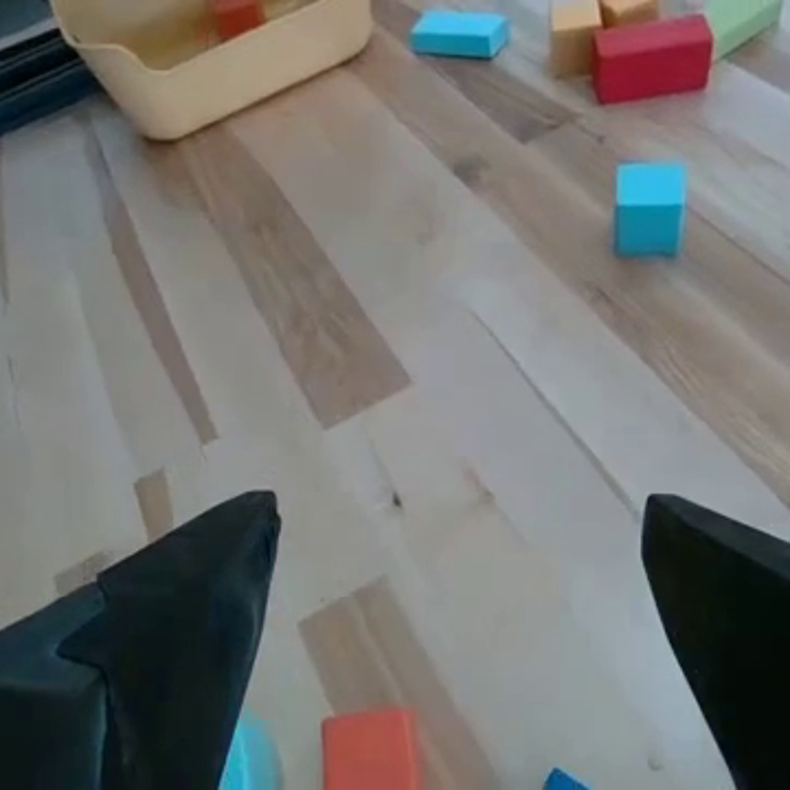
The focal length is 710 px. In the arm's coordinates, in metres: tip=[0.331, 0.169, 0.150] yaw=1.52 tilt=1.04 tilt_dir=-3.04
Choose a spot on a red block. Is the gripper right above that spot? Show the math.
Red block: at (650, 55)
Where the gripper would land: (545, 744)
Offset right in the picture ≈ 0.105 m
Offset up in the picture ≈ 0.345 m
Picture right, in the arm's axes = (cos(yaw), sin(yaw)) = (cos(1.52), sin(1.52)) = (0.051, 0.999)
Picture up, in the arm's axes = (-sin(yaw), cos(yaw)) = (-0.999, 0.051)
Move = offset right × picture right + offset up × picture up = 0.105 × (0.051, 0.999) + 0.345 × (-0.999, 0.051) = (-0.339, 0.122) m
New position = tip + move = (0.331, 0.169) + (-0.339, 0.122) = (-0.008, 0.291) m
Length of the move = √((-0.339)² + 0.122²) = 0.360 m
Lined up (within 0.02 m)? 0.360 ≥ 0.02, so no
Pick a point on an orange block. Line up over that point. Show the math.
Orange block: at (367, 738)
Where the gripper would land: (545, 744)
Offset right in the picture ≈ -0.054 m
Offset up in the picture ≈ 0.001 m
Picture right, in the arm's axes = (cos(yaw), sin(yaw)) = (cos(1.52), sin(1.52)) = (0.051, 0.999)
Picture up, in the arm's axes = (-sin(yaw), cos(yaw)) = (-0.999, 0.051)
Move = offset right × picture right + offset up × picture up = -0.054 × (0.051, 0.999) + 0.001 × (-0.999, 0.051) = (-0.004, -0.054) m
New position = tip + move = (0.331, 0.169) + (-0.004, -0.054) = (0.327, 0.115) m
Length of the move = √((-0.004)² + (-0.054)²) = 0.054 m
Lined up to begin with (within 0.02 m)? 0.054 ≥ 0.02, so no
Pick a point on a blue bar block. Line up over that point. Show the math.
Blue bar block: at (650, 185)
Where the gripper would land: (545, 744)
Offset right in the picture ≈ 0.080 m
Offset up in the picture ≈ 0.228 m
Picture right, in the arm's axes = (cos(yaw), sin(yaw)) = (cos(1.52), sin(1.52)) = (0.051, 0.999)
Picture up, in the arm's axes = (-sin(yaw), cos(yaw)) = (-0.999, 0.051)
Move = offset right × picture right + offset up × picture up = 0.080 × (0.051, 0.999) + 0.228 × (-0.999, 0.051) = (-0.224, 0.092) m
New position = tip + move = (0.331, 0.169) + (-0.224, 0.092) = (0.107, 0.261) m
Length of the move = √((-0.224)² + 0.092²) = 0.242 m
Lined up to begin with (within 0.02 m)? 0.242 ≥ 0.02, so no
